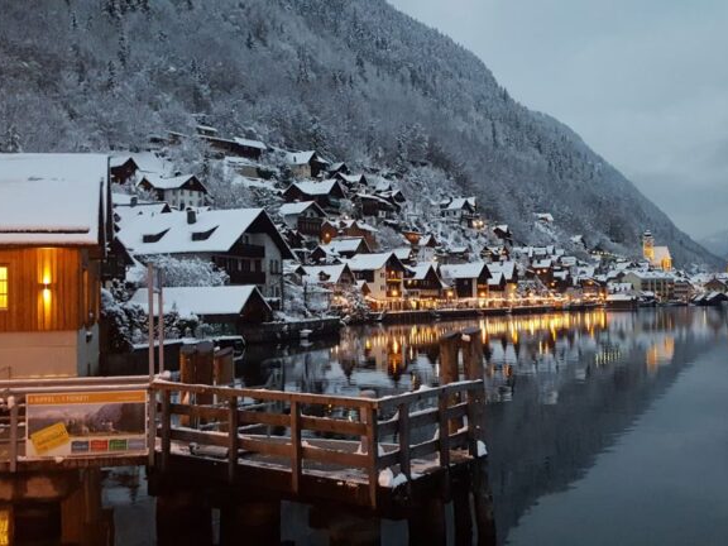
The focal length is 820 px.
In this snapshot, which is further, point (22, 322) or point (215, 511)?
point (22, 322)

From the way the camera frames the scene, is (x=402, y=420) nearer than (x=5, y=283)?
Yes

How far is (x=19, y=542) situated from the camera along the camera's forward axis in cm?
1520

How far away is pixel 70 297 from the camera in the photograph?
22.6 metres

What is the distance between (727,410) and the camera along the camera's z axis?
116 feet

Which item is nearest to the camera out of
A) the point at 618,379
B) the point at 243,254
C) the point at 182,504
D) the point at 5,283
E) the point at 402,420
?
the point at 402,420

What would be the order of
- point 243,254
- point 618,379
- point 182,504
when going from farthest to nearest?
1. point 243,254
2. point 618,379
3. point 182,504

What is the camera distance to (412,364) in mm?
53204

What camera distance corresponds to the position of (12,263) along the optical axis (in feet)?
72.1

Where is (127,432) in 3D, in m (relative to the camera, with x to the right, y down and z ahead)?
(-4.18, 2.82, 14.67)

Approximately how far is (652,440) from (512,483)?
28.7 feet

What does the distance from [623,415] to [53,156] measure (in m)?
24.2

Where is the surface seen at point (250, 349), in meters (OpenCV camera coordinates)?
(-8.70, 5.89, 63.71)

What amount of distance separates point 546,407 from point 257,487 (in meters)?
23.0

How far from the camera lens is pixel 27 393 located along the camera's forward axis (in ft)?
47.2

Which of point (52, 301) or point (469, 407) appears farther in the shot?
point (52, 301)

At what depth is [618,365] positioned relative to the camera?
5328 cm

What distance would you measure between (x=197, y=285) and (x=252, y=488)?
5694 cm

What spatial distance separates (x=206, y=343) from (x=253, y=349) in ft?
152

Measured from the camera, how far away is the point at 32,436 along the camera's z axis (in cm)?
1429

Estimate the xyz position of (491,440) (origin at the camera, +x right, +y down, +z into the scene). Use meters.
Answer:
(4.31, 5.68, 27.74)

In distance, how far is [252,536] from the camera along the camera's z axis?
1559 cm

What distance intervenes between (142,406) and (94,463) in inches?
48.6
